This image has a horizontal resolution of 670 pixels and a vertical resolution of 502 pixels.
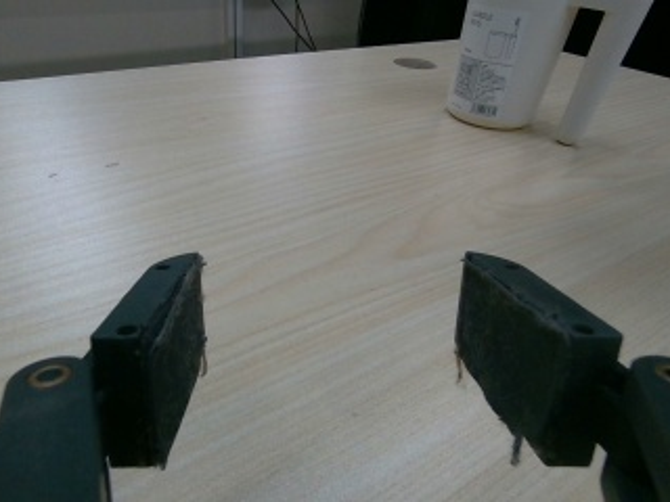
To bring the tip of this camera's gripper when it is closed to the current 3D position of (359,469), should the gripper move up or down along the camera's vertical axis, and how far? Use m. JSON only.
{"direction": "down", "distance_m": 0.055}

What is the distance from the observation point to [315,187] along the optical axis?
0.870 feet

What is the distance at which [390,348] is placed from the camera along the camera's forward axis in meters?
0.170

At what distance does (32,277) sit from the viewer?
176mm

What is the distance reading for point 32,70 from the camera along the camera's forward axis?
3.660 ft

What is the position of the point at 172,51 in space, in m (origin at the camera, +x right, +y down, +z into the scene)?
(-0.523, -0.644, 1.418)

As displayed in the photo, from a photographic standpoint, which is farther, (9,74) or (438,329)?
(9,74)

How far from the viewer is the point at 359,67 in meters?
0.480

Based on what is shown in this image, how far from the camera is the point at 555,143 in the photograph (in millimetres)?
359

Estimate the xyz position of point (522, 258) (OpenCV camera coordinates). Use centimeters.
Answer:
(9.1, 0.4, 23.0)

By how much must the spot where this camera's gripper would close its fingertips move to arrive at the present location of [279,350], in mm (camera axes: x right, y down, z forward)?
(-20, 28, 48)

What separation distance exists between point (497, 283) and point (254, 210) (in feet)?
0.547

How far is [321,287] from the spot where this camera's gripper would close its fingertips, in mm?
80

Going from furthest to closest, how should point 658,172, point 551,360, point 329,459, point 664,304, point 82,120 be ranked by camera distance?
point 658,172 → point 82,120 → point 664,304 → point 329,459 → point 551,360

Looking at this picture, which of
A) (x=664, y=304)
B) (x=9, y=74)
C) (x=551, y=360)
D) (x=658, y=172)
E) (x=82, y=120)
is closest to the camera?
(x=551, y=360)

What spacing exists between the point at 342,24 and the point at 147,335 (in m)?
1.688

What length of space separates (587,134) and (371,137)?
0.181 metres

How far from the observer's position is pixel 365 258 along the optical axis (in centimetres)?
21.4

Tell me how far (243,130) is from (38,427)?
11.41 inches

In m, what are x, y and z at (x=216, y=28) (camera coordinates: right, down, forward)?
(-0.401, -0.753, 1.500)

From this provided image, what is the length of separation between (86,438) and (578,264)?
233mm

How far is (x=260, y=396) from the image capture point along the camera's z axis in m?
0.146

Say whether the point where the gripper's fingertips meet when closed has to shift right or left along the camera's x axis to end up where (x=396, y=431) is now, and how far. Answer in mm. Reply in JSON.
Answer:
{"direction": "right", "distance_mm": 19}

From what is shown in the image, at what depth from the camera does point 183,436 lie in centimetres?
13.1

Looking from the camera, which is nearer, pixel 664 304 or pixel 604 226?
pixel 664 304

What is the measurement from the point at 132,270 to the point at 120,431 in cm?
13.2

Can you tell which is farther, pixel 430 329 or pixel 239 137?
pixel 239 137
